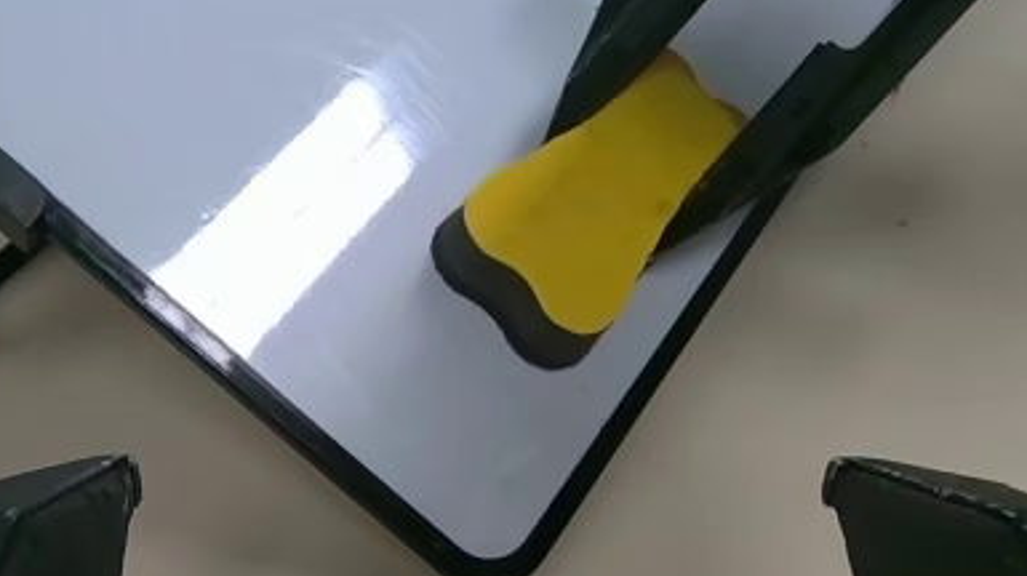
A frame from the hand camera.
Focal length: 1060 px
Operator: Looking at the picture, what's the actual width of the eraser, in centimetres? Roughly is fine.
Robot: 3 centimetres
